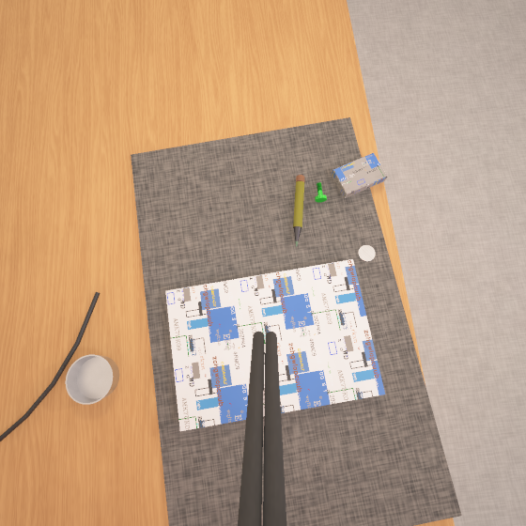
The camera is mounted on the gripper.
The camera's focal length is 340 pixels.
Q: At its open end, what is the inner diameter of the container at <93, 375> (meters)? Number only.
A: 0.05
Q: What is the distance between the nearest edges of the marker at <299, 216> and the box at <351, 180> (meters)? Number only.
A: 0.04
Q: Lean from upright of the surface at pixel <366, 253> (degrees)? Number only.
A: 90
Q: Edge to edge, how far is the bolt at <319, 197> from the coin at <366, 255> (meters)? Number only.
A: 0.07
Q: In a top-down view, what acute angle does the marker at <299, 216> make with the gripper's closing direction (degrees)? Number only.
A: 86
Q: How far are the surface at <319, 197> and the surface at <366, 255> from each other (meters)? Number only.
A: 0.09
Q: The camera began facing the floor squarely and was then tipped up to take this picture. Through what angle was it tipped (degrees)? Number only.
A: 13
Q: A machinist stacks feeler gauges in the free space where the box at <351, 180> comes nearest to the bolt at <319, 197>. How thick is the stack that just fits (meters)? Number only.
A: 0.02
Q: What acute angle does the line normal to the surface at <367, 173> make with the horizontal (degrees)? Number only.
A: 90
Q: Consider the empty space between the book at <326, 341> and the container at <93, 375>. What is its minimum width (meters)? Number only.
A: 0.07
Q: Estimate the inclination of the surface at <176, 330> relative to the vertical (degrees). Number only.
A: 90
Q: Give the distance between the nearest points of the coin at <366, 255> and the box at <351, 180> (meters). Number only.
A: 0.07
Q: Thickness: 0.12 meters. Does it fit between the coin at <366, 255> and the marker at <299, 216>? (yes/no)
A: No
